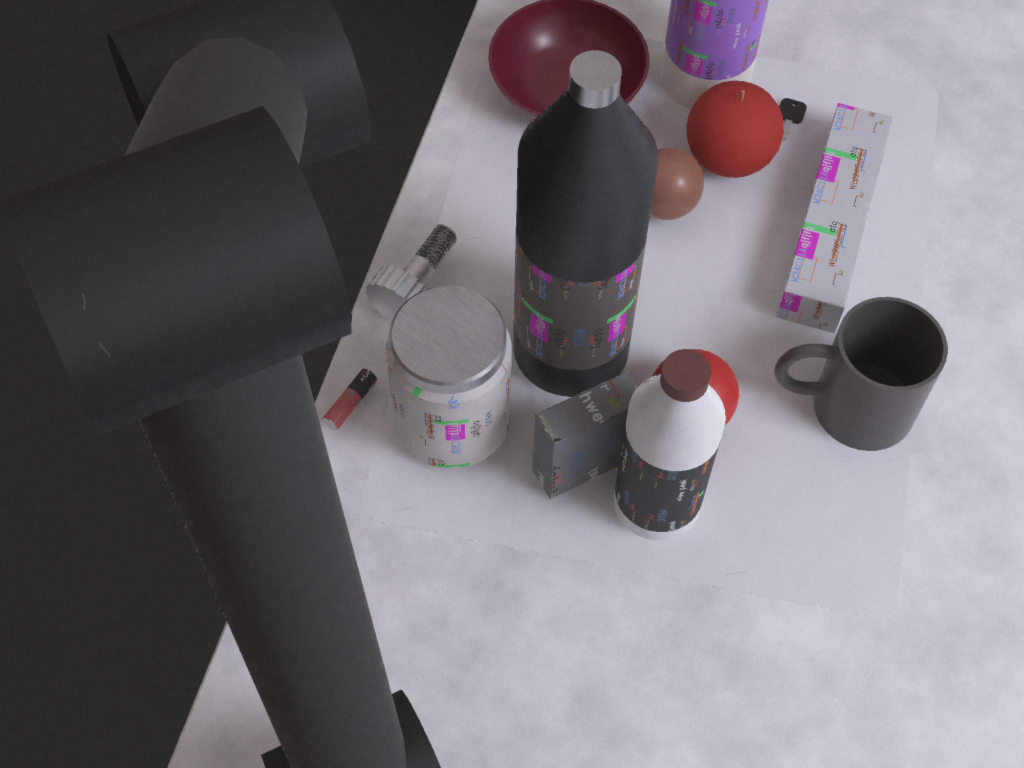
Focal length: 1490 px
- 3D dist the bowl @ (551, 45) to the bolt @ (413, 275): 27.4 cm
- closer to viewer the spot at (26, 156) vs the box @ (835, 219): The box @ (835, 219)
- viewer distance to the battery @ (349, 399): 109.1 cm
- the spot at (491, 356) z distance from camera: 98.3 cm
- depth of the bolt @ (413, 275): 112.1 cm
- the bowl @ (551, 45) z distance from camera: 126.6 cm
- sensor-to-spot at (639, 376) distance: 111.8 cm
